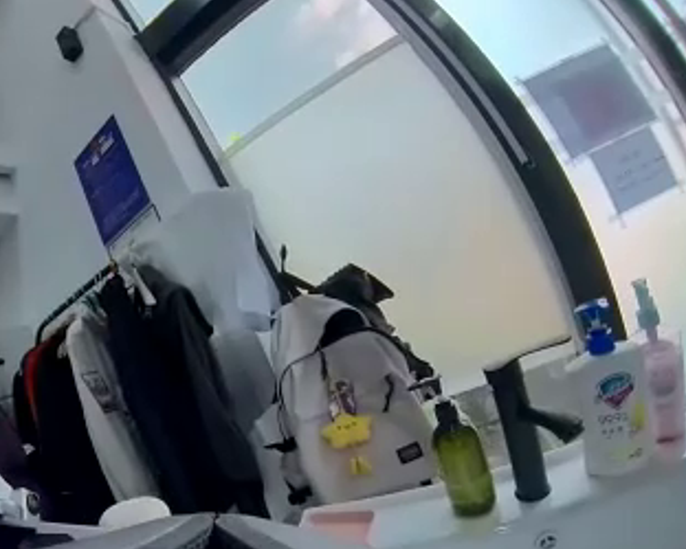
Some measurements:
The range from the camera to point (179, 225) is 0.86m.
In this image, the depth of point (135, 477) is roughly 0.59m.
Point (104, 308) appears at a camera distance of 0.75m.
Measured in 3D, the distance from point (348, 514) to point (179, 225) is 0.81m.
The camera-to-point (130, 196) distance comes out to 1.08m.
